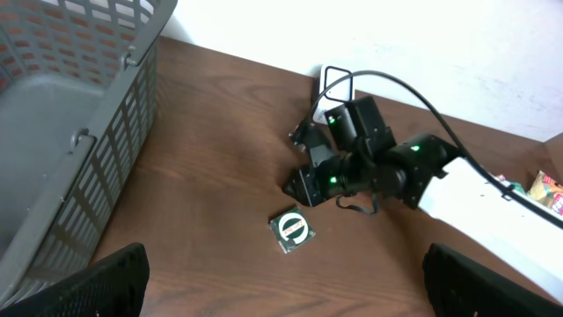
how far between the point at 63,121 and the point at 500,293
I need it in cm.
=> Approximately 64.0 cm.
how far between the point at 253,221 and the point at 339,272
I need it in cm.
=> Approximately 18.5 cm.
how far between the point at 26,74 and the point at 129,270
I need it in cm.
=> Approximately 62.9 cm.
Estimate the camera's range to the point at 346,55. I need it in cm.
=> Approximately 69.6 cm.
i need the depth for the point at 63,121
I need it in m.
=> Approximately 0.512 m.
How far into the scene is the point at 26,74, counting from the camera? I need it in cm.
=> Approximately 51.6 cm.
